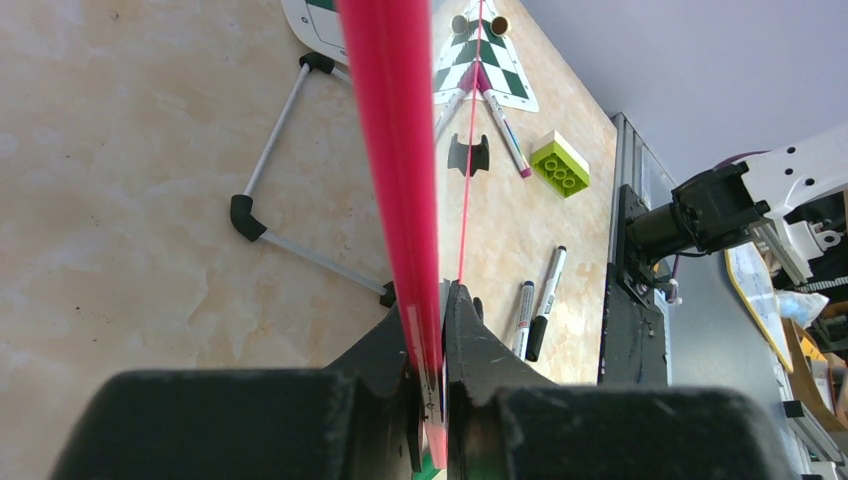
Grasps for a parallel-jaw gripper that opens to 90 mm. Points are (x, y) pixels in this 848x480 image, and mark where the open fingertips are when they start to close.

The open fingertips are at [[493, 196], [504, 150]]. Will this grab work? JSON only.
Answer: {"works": false, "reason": "misses"}

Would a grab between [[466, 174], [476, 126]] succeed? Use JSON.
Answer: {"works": false, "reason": "slips"}

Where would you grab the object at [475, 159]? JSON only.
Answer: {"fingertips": [[476, 182], [484, 133]]}

